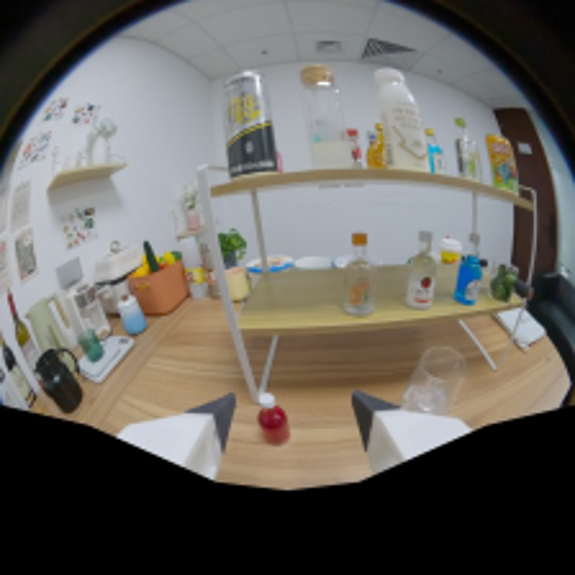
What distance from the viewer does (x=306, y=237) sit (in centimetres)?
201.9

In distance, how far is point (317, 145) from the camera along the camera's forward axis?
193 millimetres

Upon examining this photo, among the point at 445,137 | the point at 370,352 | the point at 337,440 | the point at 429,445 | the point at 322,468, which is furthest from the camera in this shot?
the point at 445,137

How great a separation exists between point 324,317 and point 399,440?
21.3 cm

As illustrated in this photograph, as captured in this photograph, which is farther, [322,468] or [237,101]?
[322,468]

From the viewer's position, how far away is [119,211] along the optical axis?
79.3cm

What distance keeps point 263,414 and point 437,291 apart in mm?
306

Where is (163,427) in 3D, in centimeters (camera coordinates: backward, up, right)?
(-7.2, -6.0, -5.4)

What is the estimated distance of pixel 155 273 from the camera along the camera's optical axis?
0.609m

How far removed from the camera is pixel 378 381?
0.348 metres

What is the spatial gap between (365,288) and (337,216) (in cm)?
182.7

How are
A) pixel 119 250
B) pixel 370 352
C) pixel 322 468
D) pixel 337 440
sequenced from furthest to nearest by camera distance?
pixel 119 250
pixel 370 352
pixel 337 440
pixel 322 468

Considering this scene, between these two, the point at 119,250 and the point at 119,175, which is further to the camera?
the point at 119,175

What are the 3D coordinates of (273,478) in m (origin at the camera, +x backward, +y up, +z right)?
(-0.210, -0.245, -0.018)

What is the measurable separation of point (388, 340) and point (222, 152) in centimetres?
209.0

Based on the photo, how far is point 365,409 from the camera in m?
0.102

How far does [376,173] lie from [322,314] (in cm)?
17.8

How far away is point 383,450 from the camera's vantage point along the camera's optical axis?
0.069m

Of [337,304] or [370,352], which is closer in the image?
[337,304]

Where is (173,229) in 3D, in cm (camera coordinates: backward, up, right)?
(-127.1, 38.1, -73.2)

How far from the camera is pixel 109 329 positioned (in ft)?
1.833

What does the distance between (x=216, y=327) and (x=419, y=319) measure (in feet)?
1.624

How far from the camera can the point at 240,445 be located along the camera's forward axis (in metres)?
0.263
